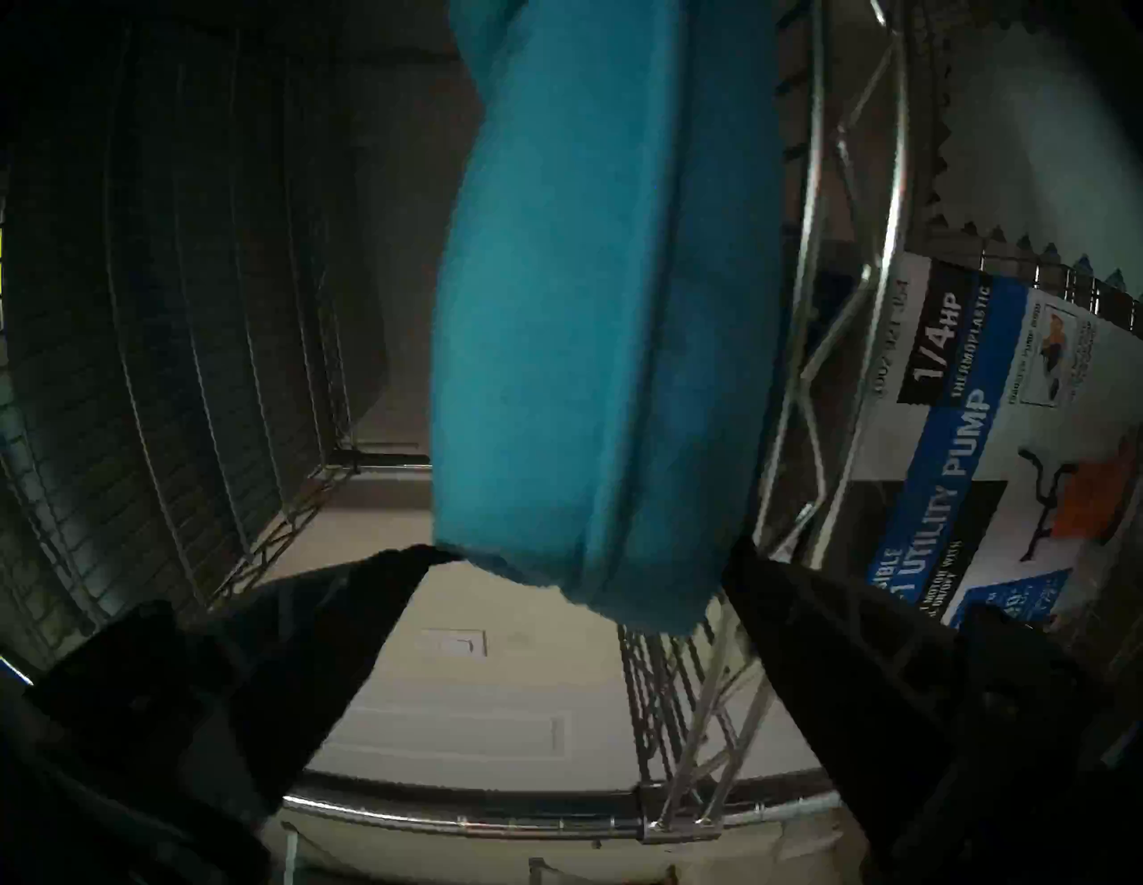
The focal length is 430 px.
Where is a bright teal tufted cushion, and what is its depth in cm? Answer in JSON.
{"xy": [609, 312], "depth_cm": 7.0}
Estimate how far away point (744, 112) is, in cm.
6.4
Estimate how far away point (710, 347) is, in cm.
7.3
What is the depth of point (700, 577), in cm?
9.2
